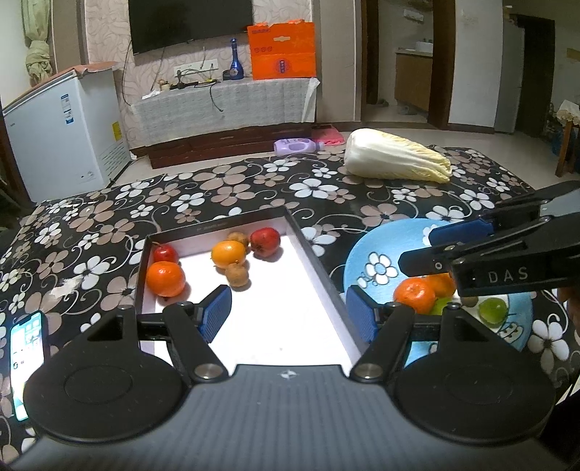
In this picture, how far from the camera is the spot at (213, 127)?
=> I'd say 1.64 m.
From this vantage point, how far off is the spot at (475, 183)?
=> The camera is 0.45 m from the spot at (475, 183).
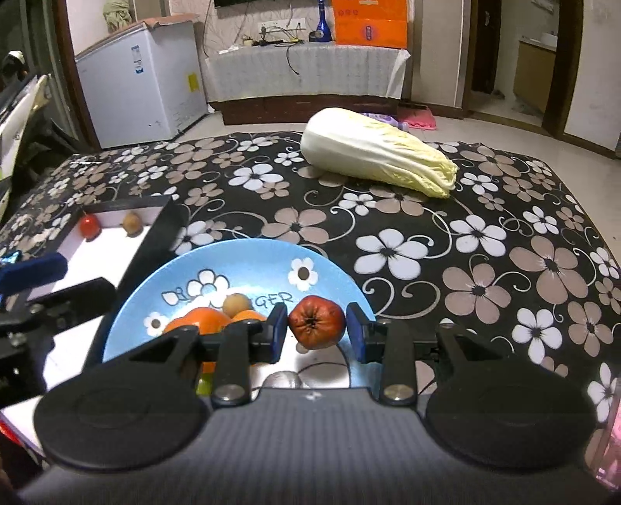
In this picture, how far from the camera is the spot at (363, 425)?
=> I'd say 0.05 m.
From this vantage point, how far off is the spot at (446, 167)?
=> The camera is 0.31 m from the spot at (446, 167).
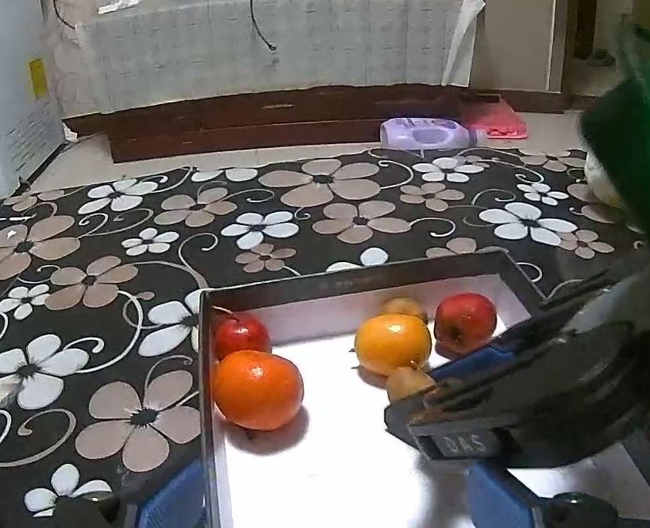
In this picture, how far from the camera is the spot at (402, 121)?
=> I'd say 1.74 m.
From this vantage point, how far off is the spot at (584, 527)?
=> The camera is 0.08 m from the spot at (584, 527).
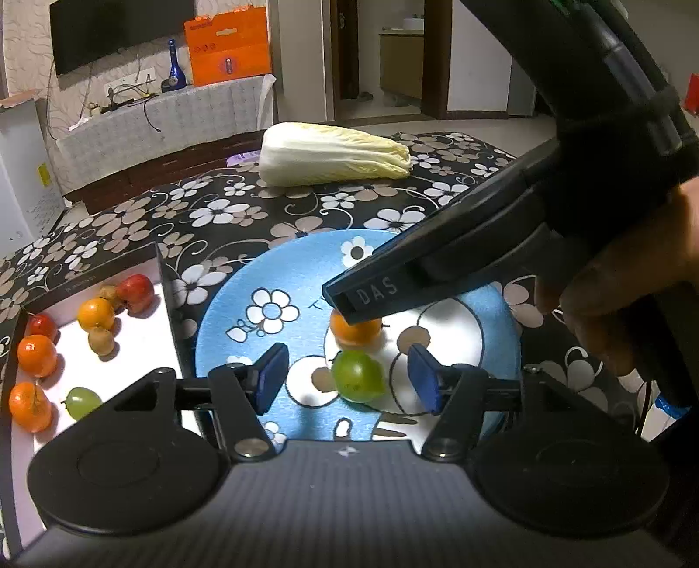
In this picture, how far from the camera is the spot at (512, 431)?
=> I'd say 0.06 m.
From this vantage point, how far off is the spot at (358, 79)?
=> The camera is 2.99 m from the spot at (358, 79).
